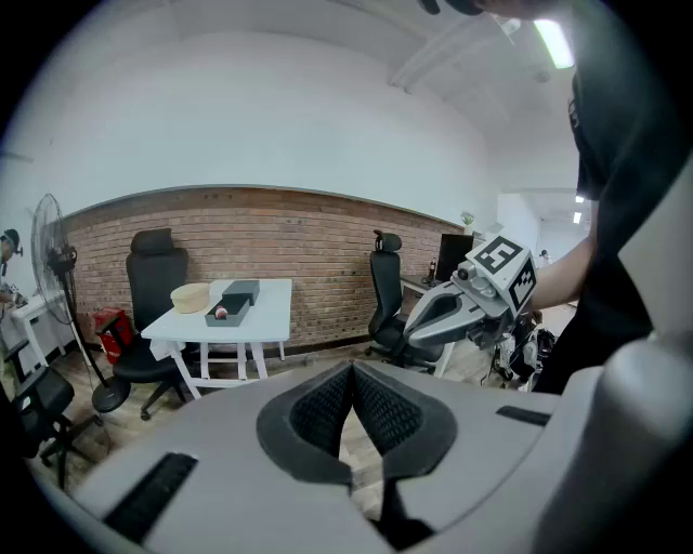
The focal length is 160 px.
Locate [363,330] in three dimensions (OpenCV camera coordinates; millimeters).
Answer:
(159, 578, 1735)

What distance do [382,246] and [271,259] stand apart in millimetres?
863

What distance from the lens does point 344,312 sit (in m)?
1.585

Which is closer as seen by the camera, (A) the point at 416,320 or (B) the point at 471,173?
(A) the point at 416,320

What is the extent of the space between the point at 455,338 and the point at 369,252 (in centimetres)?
138.2

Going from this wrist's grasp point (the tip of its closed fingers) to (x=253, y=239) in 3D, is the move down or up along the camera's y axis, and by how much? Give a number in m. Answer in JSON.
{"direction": "up", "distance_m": 0.346}

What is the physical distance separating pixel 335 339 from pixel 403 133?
7.130ft

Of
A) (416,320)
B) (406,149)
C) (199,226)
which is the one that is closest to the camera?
(416,320)

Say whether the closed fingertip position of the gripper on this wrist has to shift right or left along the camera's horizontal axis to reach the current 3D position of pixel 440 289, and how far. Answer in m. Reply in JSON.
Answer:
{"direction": "right", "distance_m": 0.139}

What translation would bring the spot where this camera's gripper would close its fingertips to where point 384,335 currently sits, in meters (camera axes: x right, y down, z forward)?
(0.264, 0.384, 1.064)

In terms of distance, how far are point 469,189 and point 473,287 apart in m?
2.444

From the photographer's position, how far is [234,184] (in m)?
0.888

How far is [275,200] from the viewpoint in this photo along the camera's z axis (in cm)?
112.1

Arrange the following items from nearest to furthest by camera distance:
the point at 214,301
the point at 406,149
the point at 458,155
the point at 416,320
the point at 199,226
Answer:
the point at 416,320 < the point at 214,301 < the point at 199,226 < the point at 406,149 < the point at 458,155

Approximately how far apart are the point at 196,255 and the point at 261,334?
1046mm

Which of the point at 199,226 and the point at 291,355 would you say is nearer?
the point at 199,226

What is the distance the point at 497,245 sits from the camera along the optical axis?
0.176 metres

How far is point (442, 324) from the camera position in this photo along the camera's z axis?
19.1 centimetres

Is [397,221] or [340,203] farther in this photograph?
[397,221]

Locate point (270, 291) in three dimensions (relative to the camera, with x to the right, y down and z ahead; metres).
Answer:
(-0.484, 0.085, 0.948)

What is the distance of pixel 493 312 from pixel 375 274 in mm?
928

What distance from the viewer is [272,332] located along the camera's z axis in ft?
1.750

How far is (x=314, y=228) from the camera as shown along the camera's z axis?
4.232 ft

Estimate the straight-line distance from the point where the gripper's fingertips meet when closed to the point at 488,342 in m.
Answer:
0.218

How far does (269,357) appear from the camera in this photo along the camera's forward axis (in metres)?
1.383

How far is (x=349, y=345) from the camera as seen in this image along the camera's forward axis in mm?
1708

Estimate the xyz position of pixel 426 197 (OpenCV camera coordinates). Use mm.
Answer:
(798, -834, 1498)
